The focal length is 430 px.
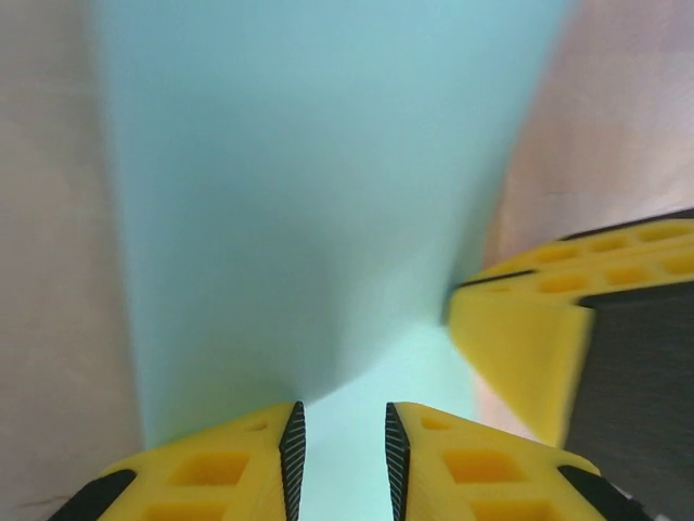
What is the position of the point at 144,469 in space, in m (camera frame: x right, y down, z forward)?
(-0.030, 0.031, 0.064)

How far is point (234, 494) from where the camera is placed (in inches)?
2.28

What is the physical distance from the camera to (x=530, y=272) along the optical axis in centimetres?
10.8

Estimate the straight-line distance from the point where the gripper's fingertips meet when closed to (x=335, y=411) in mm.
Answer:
12

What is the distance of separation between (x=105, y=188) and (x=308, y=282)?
4.1 cm

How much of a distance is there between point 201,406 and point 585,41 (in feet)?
0.453

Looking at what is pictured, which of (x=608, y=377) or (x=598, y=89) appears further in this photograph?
(x=598, y=89)

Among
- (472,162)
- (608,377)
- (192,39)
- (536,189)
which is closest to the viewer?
(192,39)

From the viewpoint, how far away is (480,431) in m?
0.074

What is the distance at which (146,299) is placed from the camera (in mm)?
69

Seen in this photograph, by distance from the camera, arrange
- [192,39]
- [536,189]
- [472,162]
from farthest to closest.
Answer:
[536,189] → [472,162] → [192,39]

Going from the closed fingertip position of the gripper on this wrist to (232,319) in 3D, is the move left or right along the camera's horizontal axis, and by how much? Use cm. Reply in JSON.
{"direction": "left", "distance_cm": 2.1}

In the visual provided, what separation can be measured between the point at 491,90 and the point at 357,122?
0.138ft

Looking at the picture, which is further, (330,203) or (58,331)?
(330,203)

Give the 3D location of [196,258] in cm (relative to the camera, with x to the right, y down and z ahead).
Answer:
(-2.4, -0.1, 7.1)

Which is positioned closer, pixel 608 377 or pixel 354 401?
pixel 608 377

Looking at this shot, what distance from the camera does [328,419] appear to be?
0.339 feet

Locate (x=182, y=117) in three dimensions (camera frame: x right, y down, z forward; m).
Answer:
(-0.024, -0.022, 0.064)

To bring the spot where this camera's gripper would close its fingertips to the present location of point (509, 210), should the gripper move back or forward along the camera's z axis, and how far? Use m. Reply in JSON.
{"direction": "forward", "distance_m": 0.030}

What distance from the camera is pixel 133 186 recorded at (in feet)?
0.205

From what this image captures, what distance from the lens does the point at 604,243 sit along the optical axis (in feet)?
0.364

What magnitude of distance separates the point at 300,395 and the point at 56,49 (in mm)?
76

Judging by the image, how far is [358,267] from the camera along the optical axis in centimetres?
9.4

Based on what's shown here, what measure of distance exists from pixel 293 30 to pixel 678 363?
90mm

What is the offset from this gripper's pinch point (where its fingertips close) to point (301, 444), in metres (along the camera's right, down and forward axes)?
(-0.010, 0.007, 0.005)

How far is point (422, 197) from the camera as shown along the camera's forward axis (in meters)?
0.100

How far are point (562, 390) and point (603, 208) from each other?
0.336 ft
